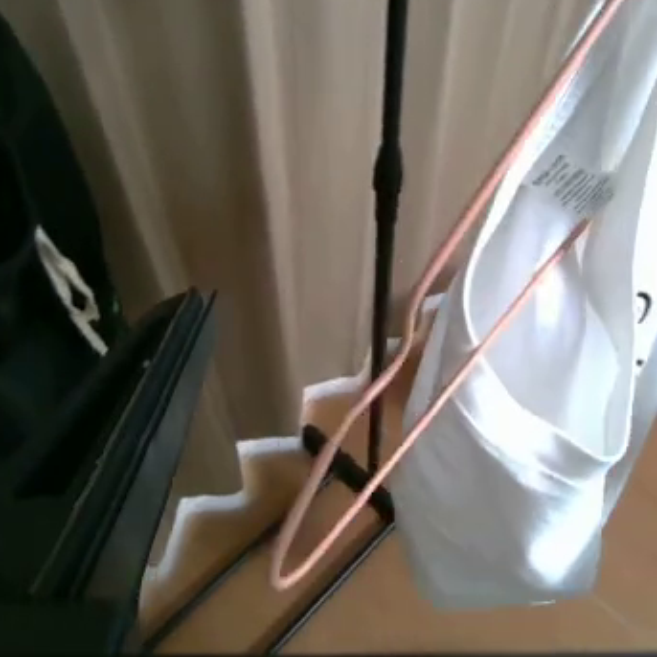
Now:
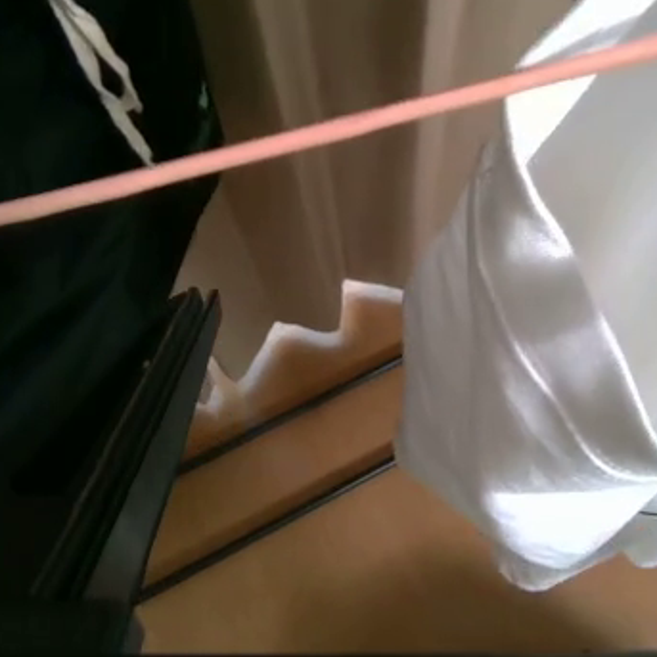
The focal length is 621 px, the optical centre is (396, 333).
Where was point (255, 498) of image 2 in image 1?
out of view
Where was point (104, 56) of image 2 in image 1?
[75, 284]
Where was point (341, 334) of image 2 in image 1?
[246, 492]
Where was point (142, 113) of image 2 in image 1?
[98, 320]
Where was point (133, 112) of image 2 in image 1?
[92, 320]
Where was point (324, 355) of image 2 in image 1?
[234, 517]
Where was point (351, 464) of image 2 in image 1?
[288, 611]
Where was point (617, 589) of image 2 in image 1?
[556, 640]
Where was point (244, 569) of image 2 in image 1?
out of view
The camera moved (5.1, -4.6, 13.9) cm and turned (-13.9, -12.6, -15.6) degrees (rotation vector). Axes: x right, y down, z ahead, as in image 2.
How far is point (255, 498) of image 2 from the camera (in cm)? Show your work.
Same point in image 1: out of view, so can't triangulate
Estimated depth: about 108.3 cm
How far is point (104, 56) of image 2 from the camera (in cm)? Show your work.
Same point in image 1: (75, 284)
Lens distortion: small
With the camera's turn undone = (75, 284) rotated by (13.9, 12.6, 15.6) degrees = (261, 71)
Disparity in x = 261 - 104 = 157 px
Pixels from centre = 261 - 396 = -135 px
Depth = (focal length * move right - pixels from centre * move ahead) / disparity = (621 * 5.1 - (-135) * 13.9) / 157 = (3167.1 - (-1876.5)) / 157 = 5043.6 / 157 = 32.1 cm
